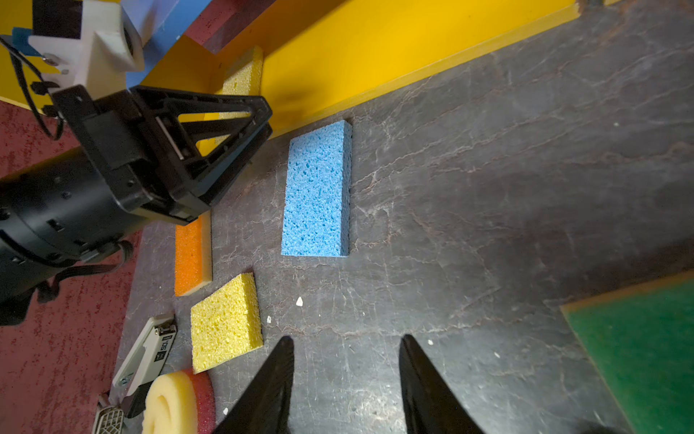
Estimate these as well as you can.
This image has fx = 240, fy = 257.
### How far away does the yellow sponge @ (225, 317) sit from the point where this was shot?
11.0 inches.

### From where the camera stands, is the blue sponge @ (319, 169) or the orange sponge @ (193, 235) closer?
The blue sponge is nearer the lens.

### How long would the blue sponge @ (319, 169) be if I held it up to a ruler?
around 4.7 inches

